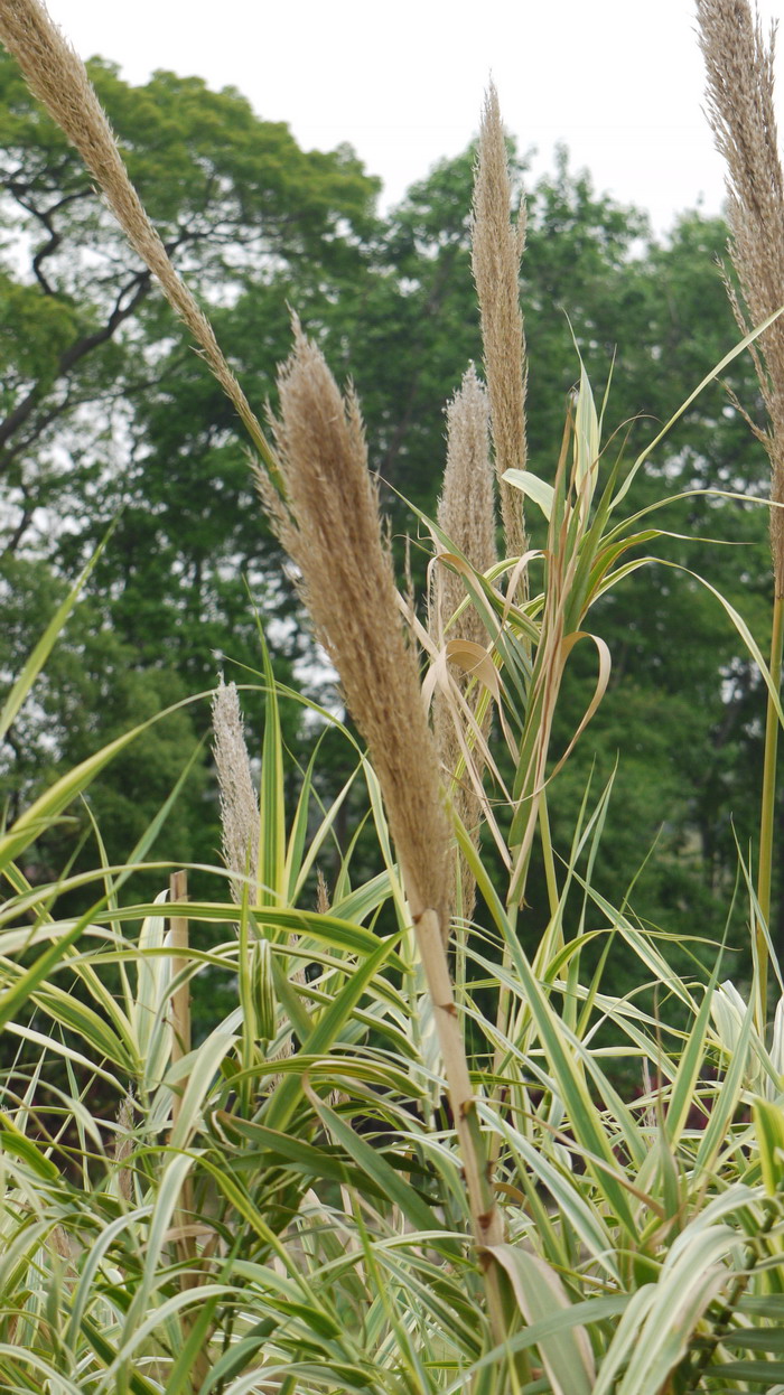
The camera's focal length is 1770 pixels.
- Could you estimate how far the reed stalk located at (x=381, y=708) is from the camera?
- 163.5 cm.
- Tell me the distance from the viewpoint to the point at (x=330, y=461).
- 160.4 cm.
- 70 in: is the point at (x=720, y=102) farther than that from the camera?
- Yep.
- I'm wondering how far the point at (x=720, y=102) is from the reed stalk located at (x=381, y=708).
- 118.2 cm.
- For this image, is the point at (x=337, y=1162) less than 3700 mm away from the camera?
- Yep.
